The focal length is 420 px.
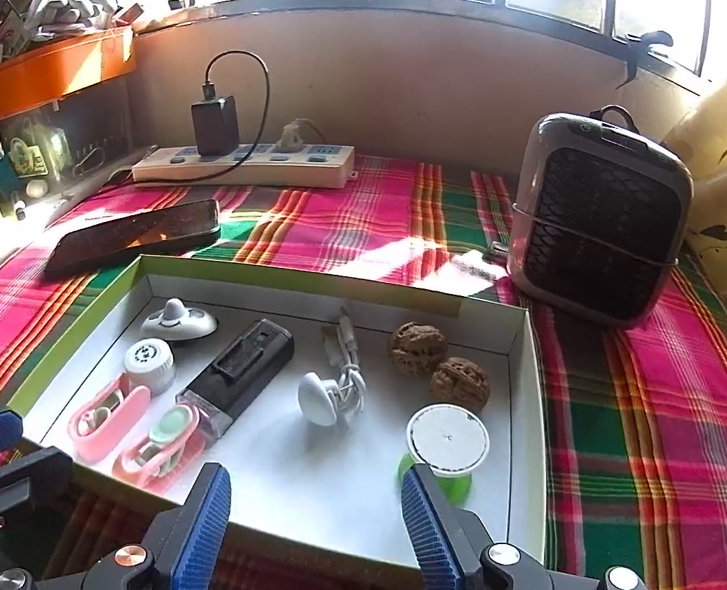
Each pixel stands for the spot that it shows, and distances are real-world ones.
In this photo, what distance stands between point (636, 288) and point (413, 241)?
0.175 meters

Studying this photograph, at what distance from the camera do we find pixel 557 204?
0.240 meters

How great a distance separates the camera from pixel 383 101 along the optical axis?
502mm

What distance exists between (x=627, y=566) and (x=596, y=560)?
19mm

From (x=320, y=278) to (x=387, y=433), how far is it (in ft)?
0.304

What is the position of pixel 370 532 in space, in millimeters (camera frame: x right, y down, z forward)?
(5, 94, 151)

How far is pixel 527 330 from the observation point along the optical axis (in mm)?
207

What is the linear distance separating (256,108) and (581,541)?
1.940 ft

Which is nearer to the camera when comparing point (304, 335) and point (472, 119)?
point (304, 335)

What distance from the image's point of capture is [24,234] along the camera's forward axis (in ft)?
1.219

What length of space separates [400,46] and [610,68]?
25.7 centimetres

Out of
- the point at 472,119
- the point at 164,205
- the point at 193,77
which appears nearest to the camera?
the point at 164,205

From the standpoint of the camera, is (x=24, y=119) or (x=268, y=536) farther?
(x=24, y=119)

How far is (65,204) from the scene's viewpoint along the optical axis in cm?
43.7

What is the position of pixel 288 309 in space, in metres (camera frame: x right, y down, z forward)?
(-0.045, 0.008, 0.249)

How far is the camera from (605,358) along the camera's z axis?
245 mm

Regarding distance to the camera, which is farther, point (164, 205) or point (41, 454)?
point (164, 205)

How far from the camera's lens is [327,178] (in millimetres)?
414

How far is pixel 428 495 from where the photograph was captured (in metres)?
0.094

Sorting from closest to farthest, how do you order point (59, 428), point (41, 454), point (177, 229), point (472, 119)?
point (41, 454) → point (59, 428) → point (177, 229) → point (472, 119)

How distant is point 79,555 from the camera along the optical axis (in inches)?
4.91

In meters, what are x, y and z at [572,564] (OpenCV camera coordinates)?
(0.096, 0.110, 0.139)

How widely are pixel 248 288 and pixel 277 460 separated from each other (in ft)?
0.366
